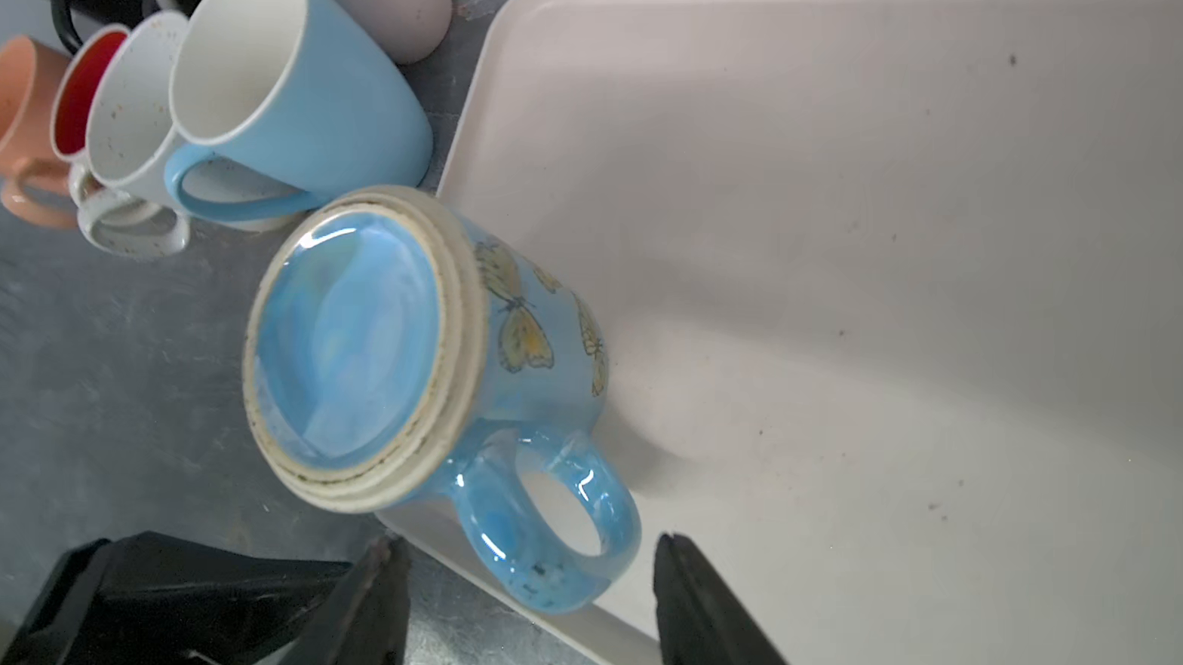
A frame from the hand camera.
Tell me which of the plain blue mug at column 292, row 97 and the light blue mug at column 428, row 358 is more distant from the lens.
plain blue mug
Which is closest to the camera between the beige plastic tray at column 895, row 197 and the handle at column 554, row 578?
handle
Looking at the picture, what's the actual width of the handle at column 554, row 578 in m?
0.042
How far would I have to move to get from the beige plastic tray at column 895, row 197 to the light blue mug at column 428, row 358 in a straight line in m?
0.179
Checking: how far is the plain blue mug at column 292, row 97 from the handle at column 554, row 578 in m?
0.182
